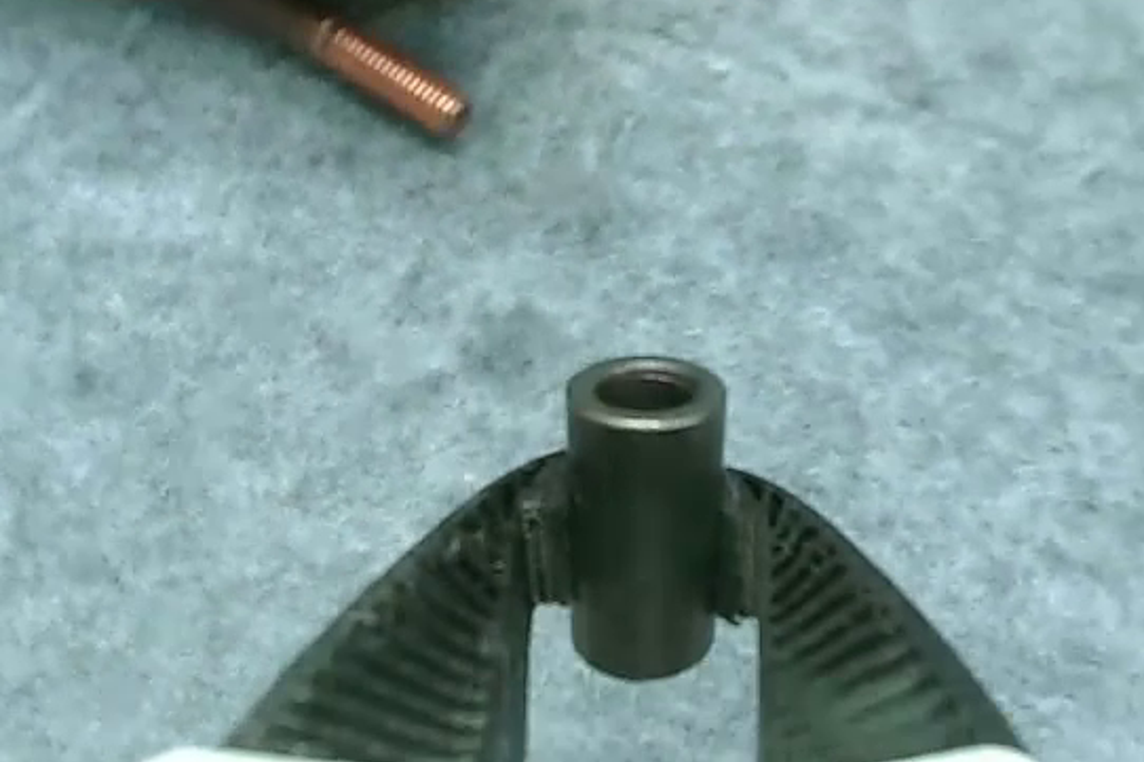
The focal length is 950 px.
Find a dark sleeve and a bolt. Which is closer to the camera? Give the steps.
Dark sleeve: at (644, 475), depth: about 10.5 cm
Bolt: at (286, 11), depth: about 17.9 cm
Compare the depths: 10.5 < 17.9
Answer: dark sleeve
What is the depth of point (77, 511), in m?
0.189
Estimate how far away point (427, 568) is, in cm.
9.9
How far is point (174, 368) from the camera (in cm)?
18.8
